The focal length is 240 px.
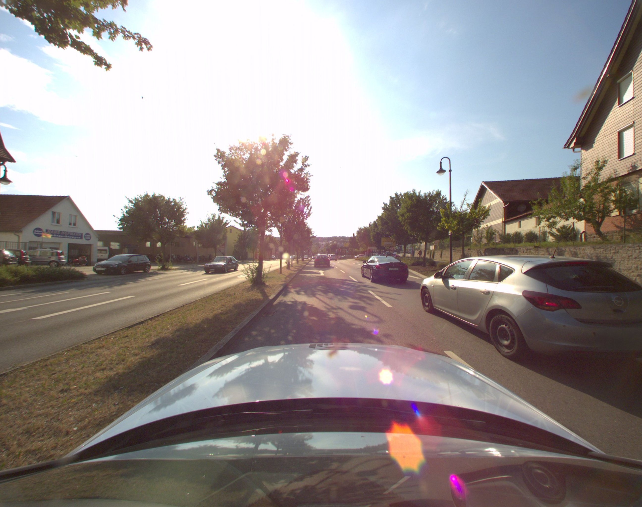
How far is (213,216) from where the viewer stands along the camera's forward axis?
110ft

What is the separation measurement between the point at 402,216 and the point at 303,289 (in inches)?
572

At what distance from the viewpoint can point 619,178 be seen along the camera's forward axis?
1334cm

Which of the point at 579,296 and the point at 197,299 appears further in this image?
the point at 197,299

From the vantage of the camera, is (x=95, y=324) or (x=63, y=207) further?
(x=63, y=207)

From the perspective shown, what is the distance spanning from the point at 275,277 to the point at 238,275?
448cm

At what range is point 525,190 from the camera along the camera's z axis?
28171 millimetres

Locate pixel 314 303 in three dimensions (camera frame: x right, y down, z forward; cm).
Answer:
(-32, 156, 737)

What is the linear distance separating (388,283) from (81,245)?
39.2m

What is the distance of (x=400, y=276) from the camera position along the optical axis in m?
11.4

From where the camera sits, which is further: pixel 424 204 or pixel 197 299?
pixel 424 204

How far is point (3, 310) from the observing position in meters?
6.81

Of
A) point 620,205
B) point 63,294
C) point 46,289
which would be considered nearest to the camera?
point 63,294

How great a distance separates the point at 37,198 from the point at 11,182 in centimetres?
2045

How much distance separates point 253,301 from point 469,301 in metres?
5.42

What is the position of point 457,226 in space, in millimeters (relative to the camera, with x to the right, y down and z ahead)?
(6263, -1188, 11422)

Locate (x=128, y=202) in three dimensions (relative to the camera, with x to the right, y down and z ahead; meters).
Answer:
(-18.58, -4.60, 22.61)

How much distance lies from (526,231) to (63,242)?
160ft

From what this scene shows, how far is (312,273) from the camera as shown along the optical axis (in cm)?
1888

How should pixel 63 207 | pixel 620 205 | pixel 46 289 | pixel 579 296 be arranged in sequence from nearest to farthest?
pixel 579 296, pixel 46 289, pixel 620 205, pixel 63 207

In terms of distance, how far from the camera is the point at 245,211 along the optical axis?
10060mm

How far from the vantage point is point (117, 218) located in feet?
69.6

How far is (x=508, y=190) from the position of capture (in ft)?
94.8
